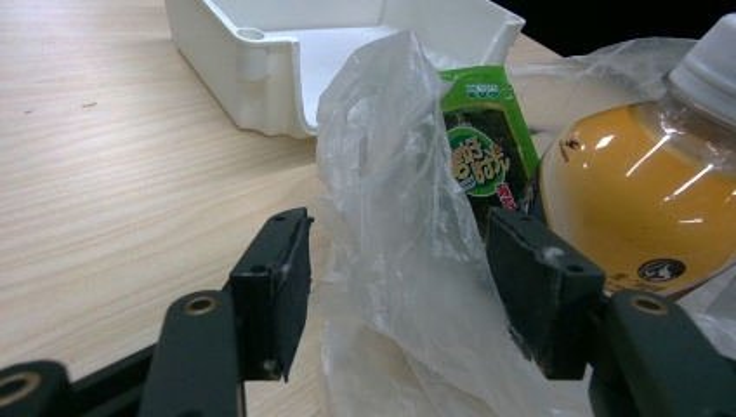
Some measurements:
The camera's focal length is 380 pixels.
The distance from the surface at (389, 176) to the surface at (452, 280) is 3.4 cm.
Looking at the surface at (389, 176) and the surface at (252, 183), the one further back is the surface at (252, 183).
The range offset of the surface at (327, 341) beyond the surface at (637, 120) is 7.4 cm.
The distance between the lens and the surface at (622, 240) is 10.3 cm.
